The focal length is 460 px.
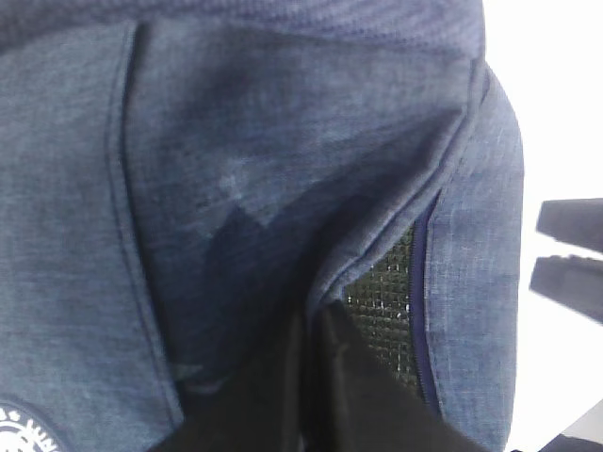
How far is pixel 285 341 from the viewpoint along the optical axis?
96 mm

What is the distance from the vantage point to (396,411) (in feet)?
0.235

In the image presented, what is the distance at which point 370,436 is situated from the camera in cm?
6.6

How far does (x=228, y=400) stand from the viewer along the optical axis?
0.074 m

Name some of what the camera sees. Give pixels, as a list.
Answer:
- mesh panel [385, 302]
- white round logo [24, 432]

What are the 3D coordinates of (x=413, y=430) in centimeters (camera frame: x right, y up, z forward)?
(1.6, -3.1, 6.6)

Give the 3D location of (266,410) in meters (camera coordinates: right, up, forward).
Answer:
(-0.005, -0.031, 0.071)

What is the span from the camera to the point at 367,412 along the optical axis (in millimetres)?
71

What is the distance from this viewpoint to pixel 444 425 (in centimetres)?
6.9

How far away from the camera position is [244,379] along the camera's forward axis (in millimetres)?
80

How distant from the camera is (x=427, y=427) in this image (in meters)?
0.067
